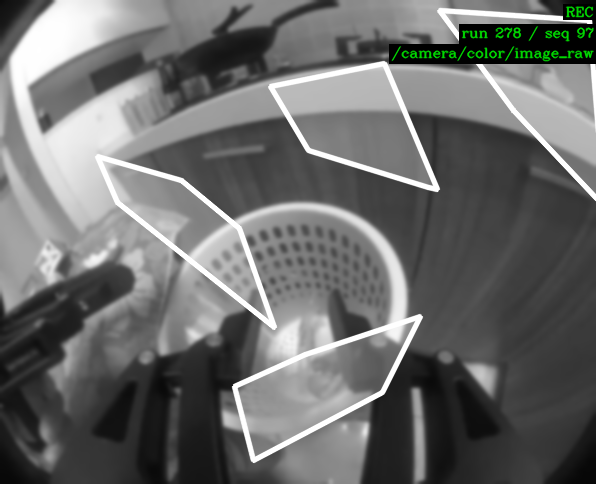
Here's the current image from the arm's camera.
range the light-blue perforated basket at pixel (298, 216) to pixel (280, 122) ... 132 mm
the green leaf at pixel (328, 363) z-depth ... 350 mm
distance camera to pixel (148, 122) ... 668 mm
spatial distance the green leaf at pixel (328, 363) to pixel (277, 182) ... 318 mm
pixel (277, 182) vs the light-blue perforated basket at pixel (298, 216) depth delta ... 66 mm
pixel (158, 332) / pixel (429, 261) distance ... 403 mm
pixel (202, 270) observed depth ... 297 mm
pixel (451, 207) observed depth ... 255 mm
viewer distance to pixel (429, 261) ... 341 mm
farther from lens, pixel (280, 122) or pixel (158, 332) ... pixel (280, 122)
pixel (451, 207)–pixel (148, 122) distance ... 985 mm
